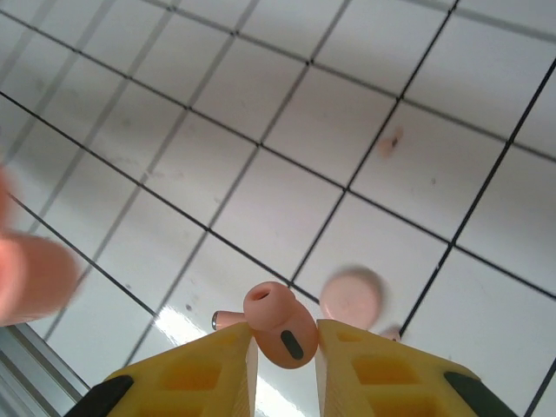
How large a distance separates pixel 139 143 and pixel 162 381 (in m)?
0.369

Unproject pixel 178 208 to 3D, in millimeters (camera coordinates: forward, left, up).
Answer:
(358, 103, 4)

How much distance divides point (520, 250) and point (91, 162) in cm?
44.1

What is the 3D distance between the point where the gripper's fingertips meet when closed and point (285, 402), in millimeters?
237

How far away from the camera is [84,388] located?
342mm

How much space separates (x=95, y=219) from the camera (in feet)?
1.257

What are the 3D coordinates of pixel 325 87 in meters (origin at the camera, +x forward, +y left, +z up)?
(0.341, -0.047, 0.124)

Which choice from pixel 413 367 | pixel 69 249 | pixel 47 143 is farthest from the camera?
pixel 47 143

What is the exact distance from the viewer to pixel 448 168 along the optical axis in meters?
0.295

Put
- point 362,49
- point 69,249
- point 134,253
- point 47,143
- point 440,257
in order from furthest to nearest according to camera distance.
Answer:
point 47,143 > point 69,249 > point 134,253 > point 362,49 > point 440,257

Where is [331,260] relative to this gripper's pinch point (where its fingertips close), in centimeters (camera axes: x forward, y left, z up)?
(21.3, -4.6, -0.8)

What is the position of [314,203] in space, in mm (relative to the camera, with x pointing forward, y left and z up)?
(320, -34, 8)

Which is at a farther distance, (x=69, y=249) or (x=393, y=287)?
(x=69, y=249)

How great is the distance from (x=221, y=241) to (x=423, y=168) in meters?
0.198

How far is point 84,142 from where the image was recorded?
0.410m

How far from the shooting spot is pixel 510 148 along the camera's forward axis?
11.24 inches

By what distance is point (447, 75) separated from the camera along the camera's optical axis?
1.022 ft

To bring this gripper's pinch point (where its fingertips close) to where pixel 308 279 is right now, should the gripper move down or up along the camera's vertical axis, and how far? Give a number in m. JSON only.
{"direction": "down", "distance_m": 0.026}

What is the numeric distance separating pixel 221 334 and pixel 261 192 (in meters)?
0.260

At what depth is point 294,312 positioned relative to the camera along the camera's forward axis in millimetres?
85

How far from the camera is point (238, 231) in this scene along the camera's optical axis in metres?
0.335

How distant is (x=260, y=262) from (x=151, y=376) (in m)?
0.260

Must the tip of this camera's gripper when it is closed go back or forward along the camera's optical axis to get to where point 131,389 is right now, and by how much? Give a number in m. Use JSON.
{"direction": "back", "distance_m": 0.033}

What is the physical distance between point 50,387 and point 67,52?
1.336ft

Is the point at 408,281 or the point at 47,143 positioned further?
the point at 47,143

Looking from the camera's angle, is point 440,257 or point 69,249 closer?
point 440,257

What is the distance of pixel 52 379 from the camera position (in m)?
0.354
